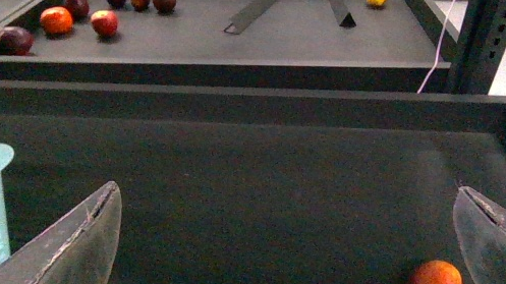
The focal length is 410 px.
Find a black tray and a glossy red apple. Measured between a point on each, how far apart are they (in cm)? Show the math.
Black tray: at (284, 210), depth ≈ 62.1 cm
Glossy red apple: at (103, 19), depth ≈ 111.9 cm
Difference across the image ≈ 61.4 cm
Depth difference = 111.9 − 62.1 = 49.8 cm
Straight-line distance = √(difference across the image² + depth difference²) = √(61.4² + 49.8²) = 79.1 cm
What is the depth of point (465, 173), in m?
0.681
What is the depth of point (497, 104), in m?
0.741
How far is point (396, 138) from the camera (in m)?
0.760
